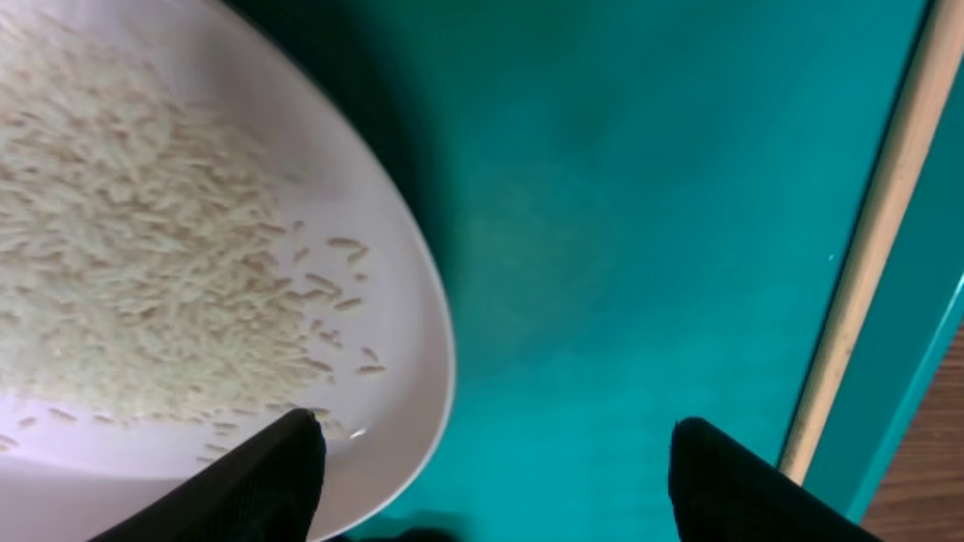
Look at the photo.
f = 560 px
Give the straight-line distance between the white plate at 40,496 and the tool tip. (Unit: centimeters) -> 16.0
